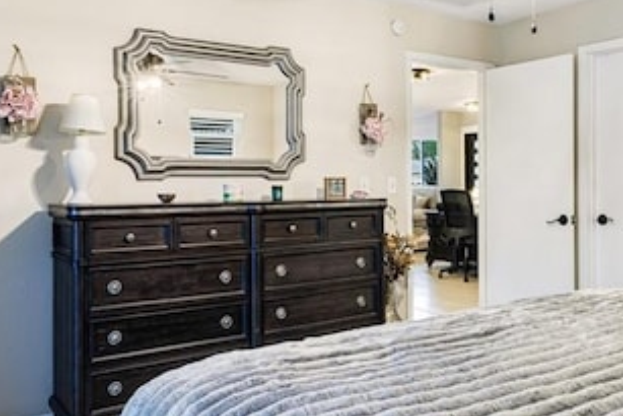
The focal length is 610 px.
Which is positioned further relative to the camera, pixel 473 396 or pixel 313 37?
pixel 313 37

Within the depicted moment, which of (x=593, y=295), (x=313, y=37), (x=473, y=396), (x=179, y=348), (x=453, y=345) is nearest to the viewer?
(x=473, y=396)

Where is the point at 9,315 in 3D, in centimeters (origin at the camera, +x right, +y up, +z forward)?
(-142, -51, 312)

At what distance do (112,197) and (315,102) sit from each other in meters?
1.35

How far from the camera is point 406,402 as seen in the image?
113cm

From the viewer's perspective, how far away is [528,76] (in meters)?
4.20

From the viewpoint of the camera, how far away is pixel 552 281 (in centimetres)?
406

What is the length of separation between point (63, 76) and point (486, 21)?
303cm

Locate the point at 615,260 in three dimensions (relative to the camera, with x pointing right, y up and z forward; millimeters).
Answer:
(2027, -351, 3837)

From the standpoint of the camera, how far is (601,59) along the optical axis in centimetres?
392

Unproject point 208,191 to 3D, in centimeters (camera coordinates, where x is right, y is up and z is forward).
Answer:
(-57, 10, 357)

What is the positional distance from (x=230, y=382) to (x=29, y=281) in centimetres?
220

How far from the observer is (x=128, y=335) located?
2.83 metres

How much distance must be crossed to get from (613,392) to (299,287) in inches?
84.8

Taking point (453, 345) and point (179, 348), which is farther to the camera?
point (179, 348)

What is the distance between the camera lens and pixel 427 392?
1183mm

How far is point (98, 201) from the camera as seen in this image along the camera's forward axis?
3.29m

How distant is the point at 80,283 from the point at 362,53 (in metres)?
2.31

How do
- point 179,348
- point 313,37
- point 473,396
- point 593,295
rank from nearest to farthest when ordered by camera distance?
point 473,396 → point 593,295 → point 179,348 → point 313,37

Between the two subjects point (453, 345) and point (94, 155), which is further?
point (94, 155)

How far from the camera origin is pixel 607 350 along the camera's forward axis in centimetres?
144

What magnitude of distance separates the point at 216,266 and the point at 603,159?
2.65m

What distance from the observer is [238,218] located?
3.06m
